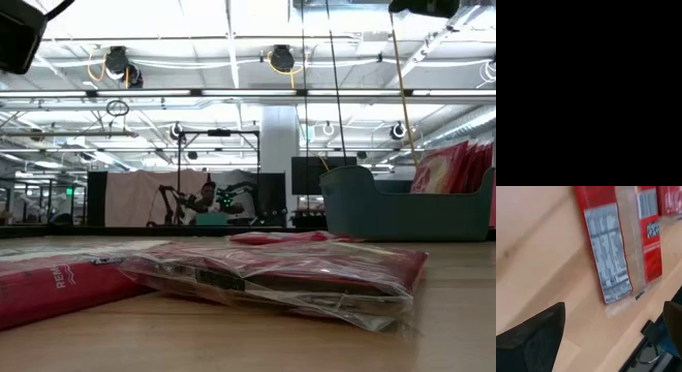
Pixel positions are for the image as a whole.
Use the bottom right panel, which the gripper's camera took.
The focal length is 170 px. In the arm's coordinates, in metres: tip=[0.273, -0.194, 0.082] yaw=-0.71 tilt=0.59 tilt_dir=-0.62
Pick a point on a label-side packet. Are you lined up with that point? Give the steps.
Label-side packet: at (610, 248)
Spot straight below the gripper: (564, 279)
Offset right in the image ≈ 0.049 m
Offset up in the image ≈ 0.030 m
Image right, in the arm's axes = (cos(yaw), sin(yaw)) = (cos(-0.71), sin(-0.71)) = (0.758, -0.652)
Image up, in the arm's axes = (-sin(yaw), cos(yaw)) = (0.652, 0.758)
Move = offset right · image right + offset up · image up = 0.049 · (0.758, -0.652) + 0.030 · (0.652, 0.758) = (0.057, -0.009) m
New position = tip + move = (0.273, -0.194) + (0.057, -0.009) = (0.330, -0.203) m
Length of the move = √(0.057² + (-0.009)²) = 0.058 m
Lined up (within 0.02 m)? 0.058 ≥ 0.02, so no
